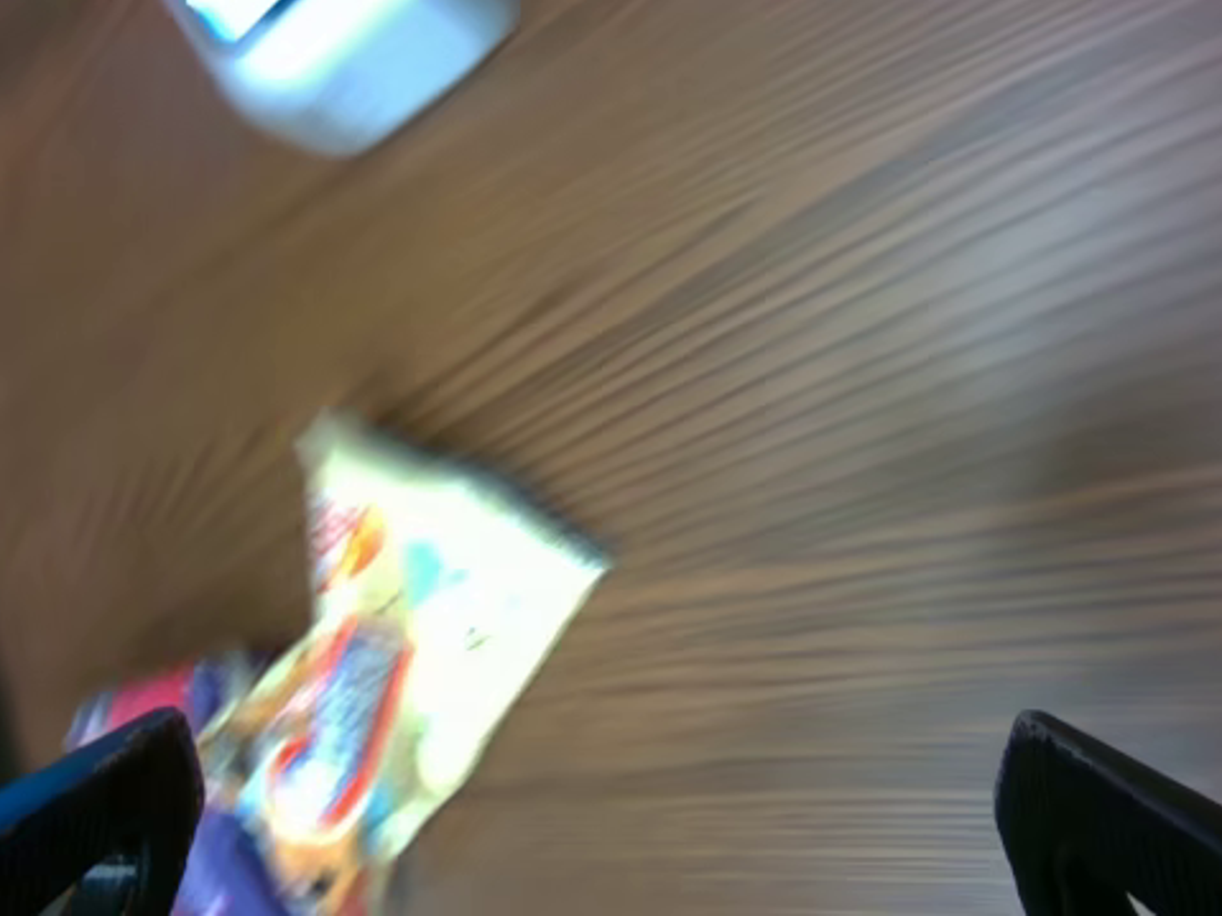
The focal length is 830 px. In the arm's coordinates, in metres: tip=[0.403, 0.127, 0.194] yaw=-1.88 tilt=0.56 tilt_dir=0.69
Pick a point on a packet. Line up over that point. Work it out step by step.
Packet: at (343, 741)
Going straight down, the gripper lands at: (888, 486)
Offset right in the picture ≈ -0.193 m
Offset up in the picture ≈ -0.111 m
Picture right, in the arm's axes = (cos(yaw), sin(yaw)) = (cos(-1.88), sin(-1.88)) = (-0.304, -0.953)
Picture up, in the arm's axes = (-sin(yaw), cos(yaw)) = (0.953, -0.304)
Move = offset right × picture right + offset up × picture up = -0.193 × (-0.304, -0.953) + (-0.111) × (0.953, -0.304) = (-0.047, 0.218) m
Goal = tip + move = (0.403, 0.127) + (-0.047, 0.218) = (0.356, 0.345) m
Distance to move = √((-0.047)² + 0.218²) = 0.223 m
Already lined up (within 0.02 m)? 0.223 ≥ 0.02, so no
